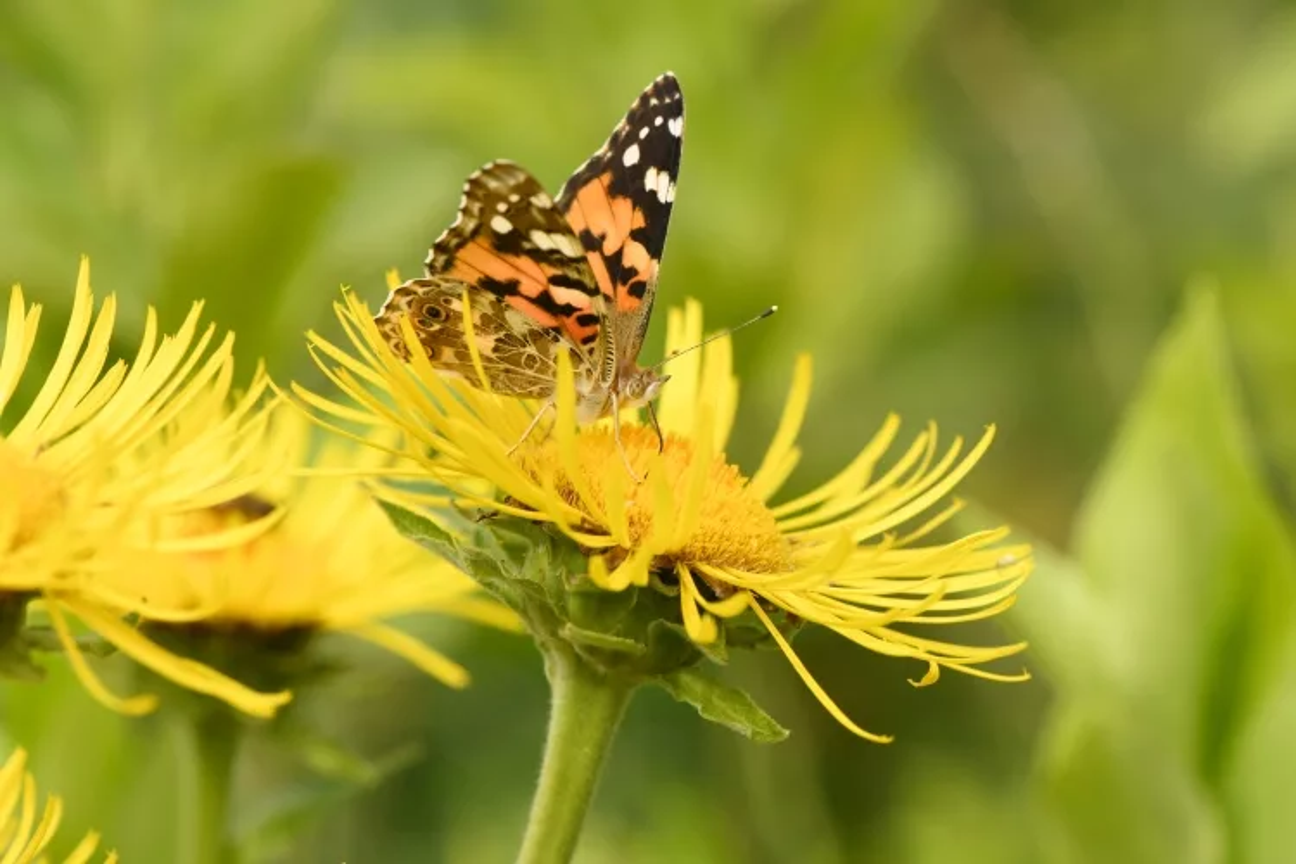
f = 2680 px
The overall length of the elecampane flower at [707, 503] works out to seventy millimetres.
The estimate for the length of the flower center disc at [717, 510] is twenty-six millimetres.
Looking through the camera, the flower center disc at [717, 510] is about two hundred fifty-seven millimetres away.
